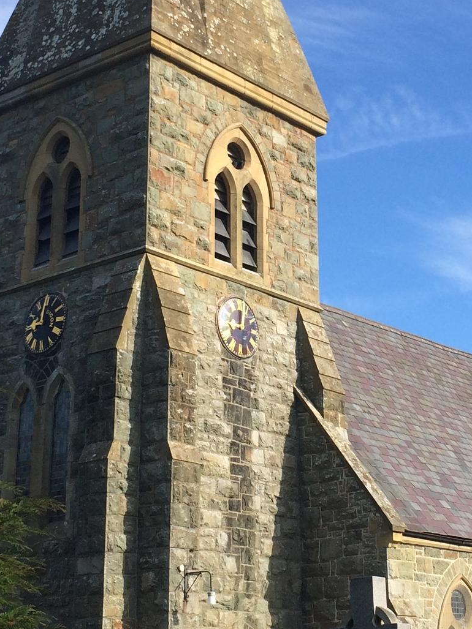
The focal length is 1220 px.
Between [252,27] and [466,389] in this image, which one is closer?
[252,27]

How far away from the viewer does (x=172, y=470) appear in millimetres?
19056

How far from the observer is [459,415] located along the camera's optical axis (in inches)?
1117

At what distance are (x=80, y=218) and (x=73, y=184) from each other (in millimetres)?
1035

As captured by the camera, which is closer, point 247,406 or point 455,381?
point 247,406

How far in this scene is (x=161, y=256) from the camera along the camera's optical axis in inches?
805

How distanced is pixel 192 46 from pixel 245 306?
4.78m

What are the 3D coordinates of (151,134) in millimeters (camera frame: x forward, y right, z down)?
(20792, -1432, -3082)

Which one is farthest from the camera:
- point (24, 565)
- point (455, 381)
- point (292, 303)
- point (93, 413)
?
point (455, 381)

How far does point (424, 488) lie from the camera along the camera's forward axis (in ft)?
76.3

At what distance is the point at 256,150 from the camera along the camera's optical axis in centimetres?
2300

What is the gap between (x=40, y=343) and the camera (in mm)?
21360

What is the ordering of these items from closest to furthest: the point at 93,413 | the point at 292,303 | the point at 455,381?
the point at 93,413 → the point at 292,303 → the point at 455,381

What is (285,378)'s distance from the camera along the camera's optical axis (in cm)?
2246

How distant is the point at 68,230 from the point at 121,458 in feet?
15.7

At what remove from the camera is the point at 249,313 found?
2184 centimetres

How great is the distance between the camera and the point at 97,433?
758 inches

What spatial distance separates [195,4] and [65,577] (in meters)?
10.6

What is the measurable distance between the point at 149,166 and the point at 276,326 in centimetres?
403

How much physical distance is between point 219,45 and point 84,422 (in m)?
7.57

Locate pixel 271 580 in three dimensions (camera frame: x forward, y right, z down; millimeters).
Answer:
(20894, 623, 4506)

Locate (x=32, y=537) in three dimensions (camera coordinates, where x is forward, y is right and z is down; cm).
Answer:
(1994, -324, 355)

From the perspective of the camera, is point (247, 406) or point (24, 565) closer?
point (24, 565)
